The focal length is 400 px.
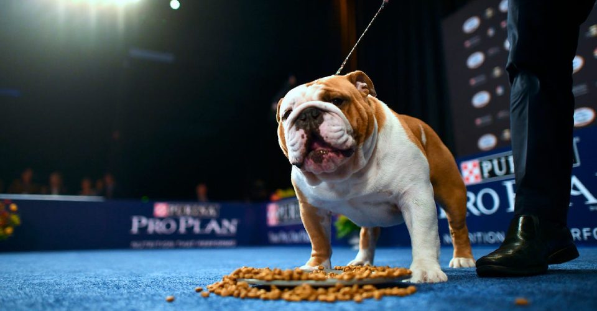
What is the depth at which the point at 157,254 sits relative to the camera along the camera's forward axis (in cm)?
431

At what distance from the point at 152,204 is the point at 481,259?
6.08 metres

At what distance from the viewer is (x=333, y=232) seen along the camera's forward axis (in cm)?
552

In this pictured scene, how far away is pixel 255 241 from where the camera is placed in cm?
747

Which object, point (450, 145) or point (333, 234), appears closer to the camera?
point (450, 145)

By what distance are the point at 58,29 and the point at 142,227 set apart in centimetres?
455

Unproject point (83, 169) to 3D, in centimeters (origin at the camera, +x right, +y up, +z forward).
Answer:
(-530, -35, 984)

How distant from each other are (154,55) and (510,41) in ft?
27.8

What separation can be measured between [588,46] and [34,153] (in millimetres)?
10702

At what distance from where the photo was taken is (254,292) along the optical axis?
0.98 m

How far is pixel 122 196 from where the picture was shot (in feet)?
32.5

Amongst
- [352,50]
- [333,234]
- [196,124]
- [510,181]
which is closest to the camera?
[352,50]

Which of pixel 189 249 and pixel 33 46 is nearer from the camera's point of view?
pixel 189 249

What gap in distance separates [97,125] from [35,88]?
1565 mm

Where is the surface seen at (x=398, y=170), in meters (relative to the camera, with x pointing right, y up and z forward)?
(0.33, -0.05, 1.33)

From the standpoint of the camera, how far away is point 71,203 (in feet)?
19.7

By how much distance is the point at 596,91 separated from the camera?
343 cm

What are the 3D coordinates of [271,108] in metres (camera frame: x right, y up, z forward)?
(-0.68, 1.17, 9.95)

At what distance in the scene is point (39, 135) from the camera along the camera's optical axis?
9.60 meters

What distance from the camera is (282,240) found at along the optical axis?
6750 mm

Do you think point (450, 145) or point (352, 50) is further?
point (450, 145)

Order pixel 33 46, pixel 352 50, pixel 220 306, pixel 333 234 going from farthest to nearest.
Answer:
1. pixel 33 46
2. pixel 333 234
3. pixel 352 50
4. pixel 220 306

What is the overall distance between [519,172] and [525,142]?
0.10m
